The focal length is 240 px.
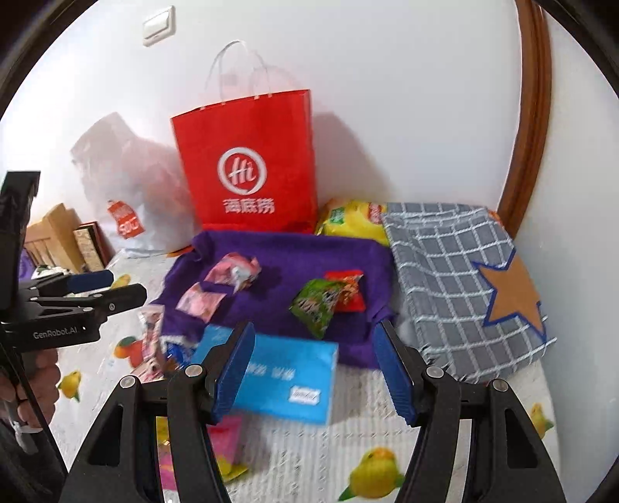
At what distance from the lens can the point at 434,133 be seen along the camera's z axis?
0.383 metres

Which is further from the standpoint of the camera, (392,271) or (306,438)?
(392,271)

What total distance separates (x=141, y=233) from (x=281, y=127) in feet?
1.130

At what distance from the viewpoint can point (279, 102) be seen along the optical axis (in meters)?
0.269

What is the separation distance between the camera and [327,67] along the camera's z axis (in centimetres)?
32.3

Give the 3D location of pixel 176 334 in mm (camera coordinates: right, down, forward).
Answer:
(-206, 107, 302)

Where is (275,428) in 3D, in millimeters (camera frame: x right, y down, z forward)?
(-44, 184, 218)

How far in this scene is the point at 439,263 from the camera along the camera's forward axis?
358mm

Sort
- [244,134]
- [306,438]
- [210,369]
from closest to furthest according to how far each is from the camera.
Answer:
[210,369] < [306,438] < [244,134]

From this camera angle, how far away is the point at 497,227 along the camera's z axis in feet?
1.166

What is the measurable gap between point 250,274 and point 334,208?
21.2 cm

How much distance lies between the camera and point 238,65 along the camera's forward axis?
1.047 ft

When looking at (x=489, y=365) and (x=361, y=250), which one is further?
(x=361, y=250)

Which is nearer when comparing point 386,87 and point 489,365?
point 489,365

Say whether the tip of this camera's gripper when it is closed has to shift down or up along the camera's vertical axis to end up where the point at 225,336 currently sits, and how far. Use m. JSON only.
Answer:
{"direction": "down", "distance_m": 0.044}

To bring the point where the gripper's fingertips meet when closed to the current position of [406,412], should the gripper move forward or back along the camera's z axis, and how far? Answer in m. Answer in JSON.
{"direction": "back", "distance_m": 0.063}

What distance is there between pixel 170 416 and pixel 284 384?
6.74 inches

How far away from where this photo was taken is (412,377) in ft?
0.233

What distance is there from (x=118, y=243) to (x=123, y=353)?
279mm

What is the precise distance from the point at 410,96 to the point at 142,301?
507 millimetres

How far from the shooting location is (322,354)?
228 mm

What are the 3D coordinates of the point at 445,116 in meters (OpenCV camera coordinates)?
(0.261, -0.291, 0.354)

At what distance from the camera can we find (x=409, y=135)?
395 millimetres

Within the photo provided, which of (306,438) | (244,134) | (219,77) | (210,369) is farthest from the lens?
(219,77)

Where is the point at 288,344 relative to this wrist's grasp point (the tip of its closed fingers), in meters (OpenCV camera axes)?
(-0.028, 0.047, 0.107)

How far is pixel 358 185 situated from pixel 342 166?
0.172 ft

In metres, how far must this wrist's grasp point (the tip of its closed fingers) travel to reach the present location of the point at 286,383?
0.111
